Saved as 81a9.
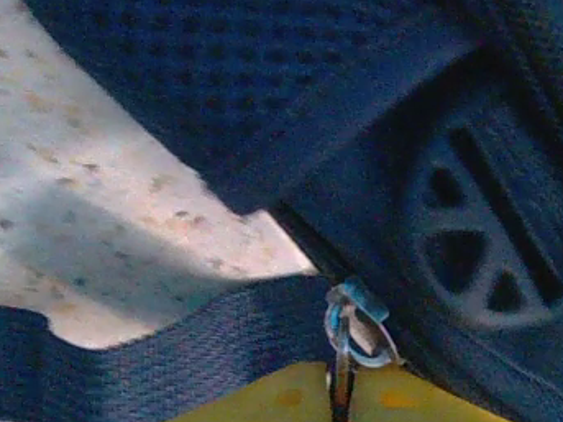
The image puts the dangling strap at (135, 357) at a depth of 13.9 centimetres.
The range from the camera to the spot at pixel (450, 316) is 8.9 centimetres.
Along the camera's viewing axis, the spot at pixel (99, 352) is 13.8 centimetres out.
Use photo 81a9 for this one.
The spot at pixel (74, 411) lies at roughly 13.7 centimetres from the camera.
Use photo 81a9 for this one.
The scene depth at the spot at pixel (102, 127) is 13.8 centimetres.
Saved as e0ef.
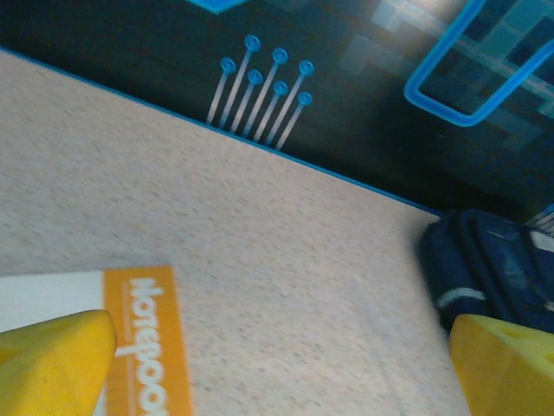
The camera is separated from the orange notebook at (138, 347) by 26.8 centimetres.
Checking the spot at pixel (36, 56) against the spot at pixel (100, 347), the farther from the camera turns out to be the spot at pixel (36, 56).
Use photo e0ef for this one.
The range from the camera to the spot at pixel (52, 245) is 29.1 centimetres.
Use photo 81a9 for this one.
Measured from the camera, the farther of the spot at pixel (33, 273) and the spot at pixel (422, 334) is the spot at pixel (33, 273).
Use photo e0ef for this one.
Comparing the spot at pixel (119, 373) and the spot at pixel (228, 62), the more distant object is the spot at pixel (228, 62).
